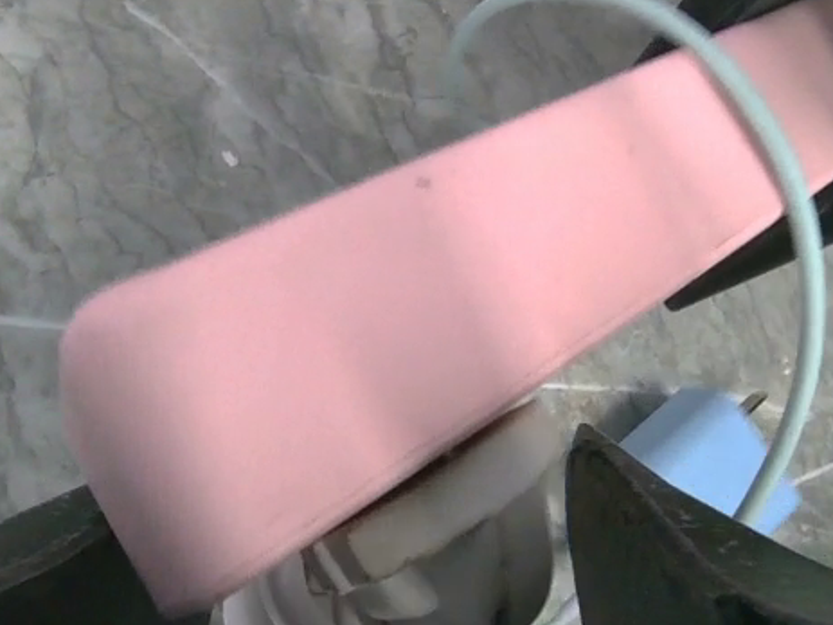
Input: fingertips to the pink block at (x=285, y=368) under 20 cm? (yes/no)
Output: Yes.
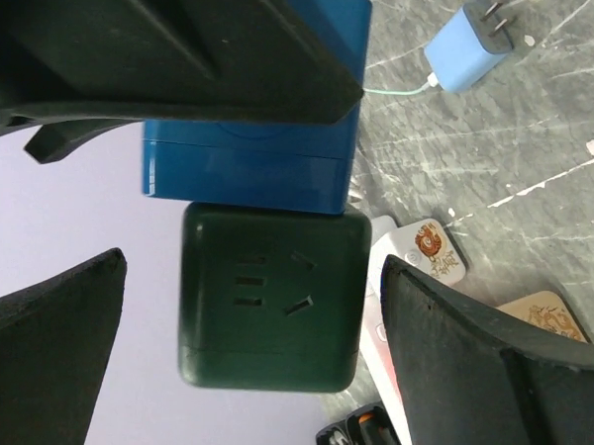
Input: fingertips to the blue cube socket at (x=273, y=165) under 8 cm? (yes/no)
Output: Yes.
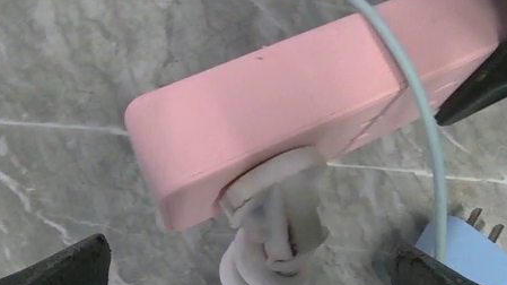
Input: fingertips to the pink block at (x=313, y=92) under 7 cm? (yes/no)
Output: Yes.
